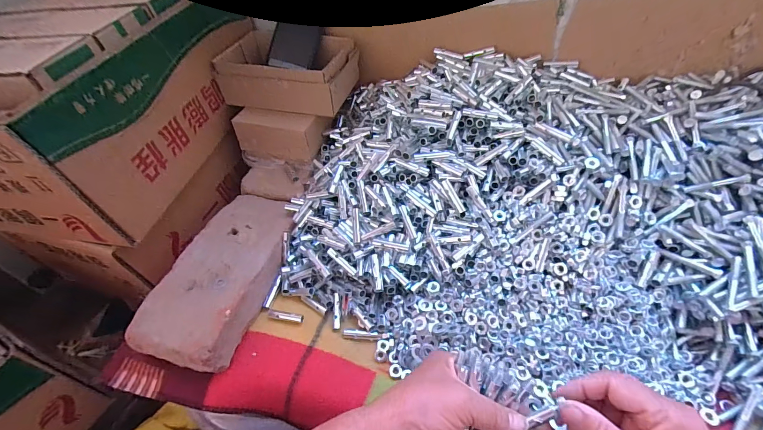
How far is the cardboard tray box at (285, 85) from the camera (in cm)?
53.7
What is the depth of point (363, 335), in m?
0.391
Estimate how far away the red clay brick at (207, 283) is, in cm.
43.5
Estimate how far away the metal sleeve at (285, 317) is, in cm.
41.1
